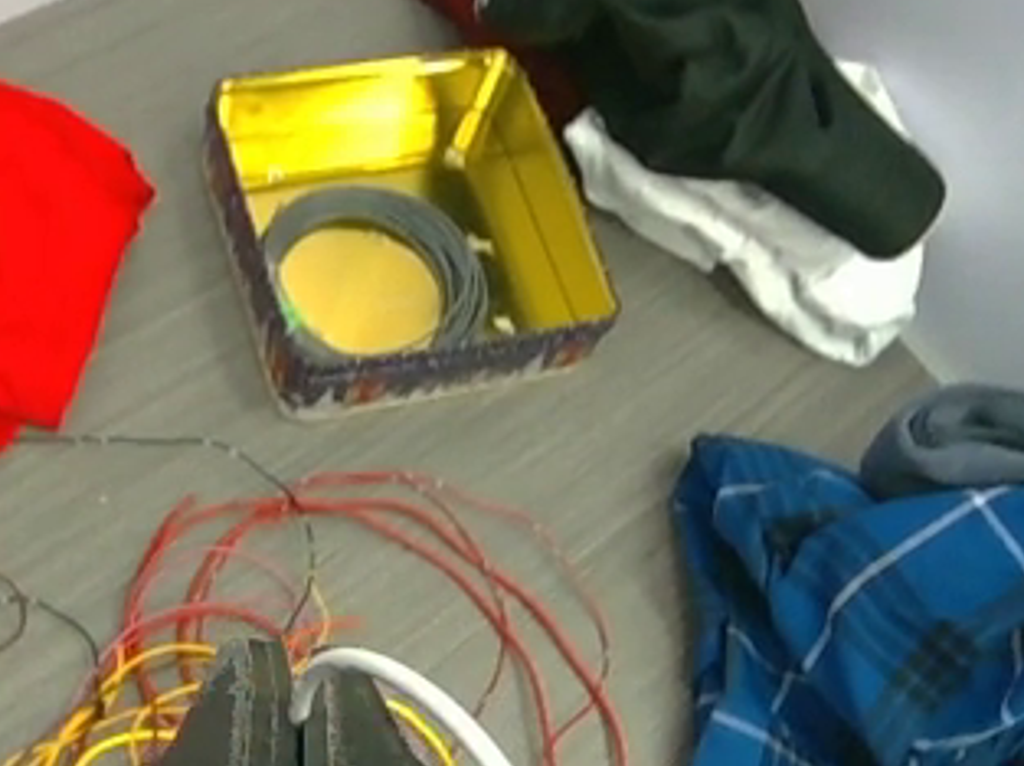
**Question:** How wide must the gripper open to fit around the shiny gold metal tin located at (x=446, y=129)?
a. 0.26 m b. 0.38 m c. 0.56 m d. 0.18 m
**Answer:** d

